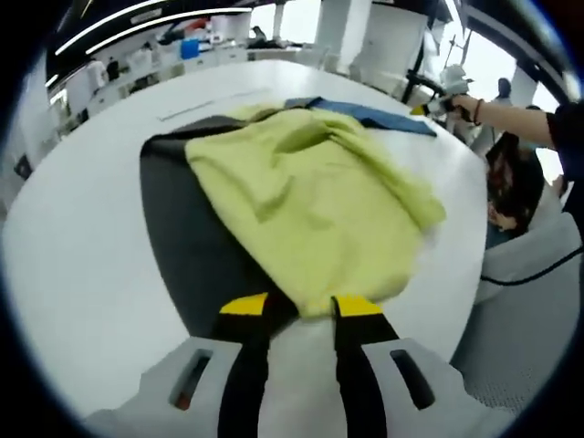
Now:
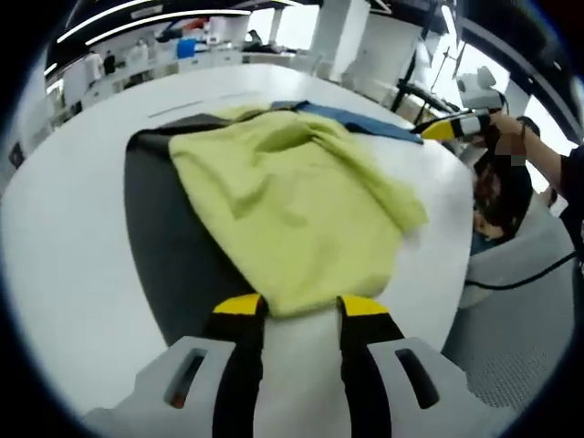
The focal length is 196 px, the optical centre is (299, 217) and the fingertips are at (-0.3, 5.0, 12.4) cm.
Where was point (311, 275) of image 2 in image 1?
[336, 277]
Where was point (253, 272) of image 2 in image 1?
[281, 277]
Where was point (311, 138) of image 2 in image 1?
[328, 136]
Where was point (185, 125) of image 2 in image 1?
[199, 128]
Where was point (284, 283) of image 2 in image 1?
[310, 287]
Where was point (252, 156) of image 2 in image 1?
[271, 158]
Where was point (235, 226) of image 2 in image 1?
[260, 230]
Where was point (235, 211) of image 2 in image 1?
[260, 214]
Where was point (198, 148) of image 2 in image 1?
[216, 152]
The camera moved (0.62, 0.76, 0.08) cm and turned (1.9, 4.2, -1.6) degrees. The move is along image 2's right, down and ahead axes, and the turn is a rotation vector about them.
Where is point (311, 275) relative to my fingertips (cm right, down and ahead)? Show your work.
In image 1: (336, 277)
Lens distortion: small
Without the rotation = (336, 277) rotated by (-1.9, -4.2, 1.6) degrees = (320, 284)
Shift in x = 320 - 311 = 9 px, too small to triangulate
Depth by eye ~ 14.2 cm
Right of the camera = (x - centre x) * depth / focal length = (311 - 299) * 14.2 / 196 = 0.9 cm
Down from the camera = (y - centre y) * depth / focal length = (275 - 217) * 14.2 / 196 = 4.2 cm
Offset = (right, down, depth) - fingertips = (0.9, 4.2, 14.2) - (-0.3, 5.0, 12.4) = (1.2, -0.8, 1.8) cm
Between the fingers? no
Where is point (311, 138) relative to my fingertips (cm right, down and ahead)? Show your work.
In image 1: (328, 136)
Lens distortion: small
Without the rotation = (328, 136) rotated by (-1.9, -4.2, 1.6) degrees = (315, 145)
Shift in y = 145 - 138 = 7 px, too small to triangulate
Depth by eye ~ 27.8 cm
Right of the camera ~ 1.8 cm
Down from the camera ~ -12.0 cm
Offset = (right, down, depth) - fingertips = (1.8, -12.0, 27.8) - (-0.3, 5.0, 12.4) = (2.1, -17.0, 15.4) cm
Between the fingers? no
